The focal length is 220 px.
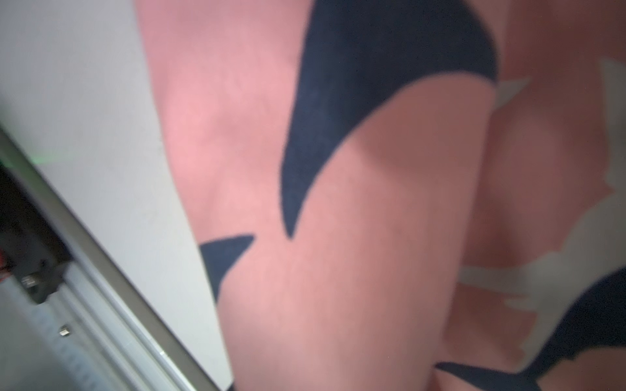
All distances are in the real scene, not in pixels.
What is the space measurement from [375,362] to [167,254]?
0.473 ft

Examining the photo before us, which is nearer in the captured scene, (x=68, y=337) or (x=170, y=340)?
(x=170, y=340)

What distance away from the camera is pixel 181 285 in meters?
0.150

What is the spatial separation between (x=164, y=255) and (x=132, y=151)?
0.216 feet

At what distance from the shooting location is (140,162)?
13.7 cm

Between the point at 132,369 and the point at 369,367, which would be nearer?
the point at 369,367

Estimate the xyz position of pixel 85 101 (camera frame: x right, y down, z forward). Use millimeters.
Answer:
(-147, -55, 141)

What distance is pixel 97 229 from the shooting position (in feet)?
0.547

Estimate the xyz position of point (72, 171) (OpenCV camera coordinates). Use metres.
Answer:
(-0.178, -0.015, 0.162)

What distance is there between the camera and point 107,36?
0.125 metres

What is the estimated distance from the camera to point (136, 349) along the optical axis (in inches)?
7.03

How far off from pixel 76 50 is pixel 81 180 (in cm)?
8.1

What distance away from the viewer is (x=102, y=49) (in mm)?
128

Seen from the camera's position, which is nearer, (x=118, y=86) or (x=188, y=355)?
(x=118, y=86)

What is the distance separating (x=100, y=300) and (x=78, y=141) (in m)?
0.120

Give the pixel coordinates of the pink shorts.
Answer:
(338, 237)

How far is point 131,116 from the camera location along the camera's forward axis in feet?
0.432

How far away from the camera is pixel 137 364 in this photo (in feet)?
0.600
